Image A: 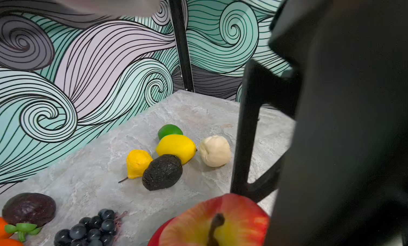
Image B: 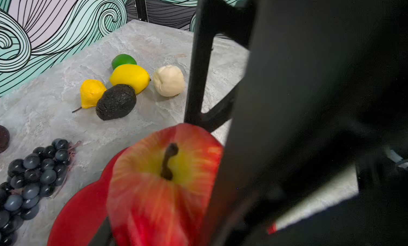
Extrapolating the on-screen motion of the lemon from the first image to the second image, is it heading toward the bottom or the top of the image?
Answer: the top
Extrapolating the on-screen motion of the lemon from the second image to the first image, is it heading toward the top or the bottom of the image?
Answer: the bottom
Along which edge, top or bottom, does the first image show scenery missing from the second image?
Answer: top
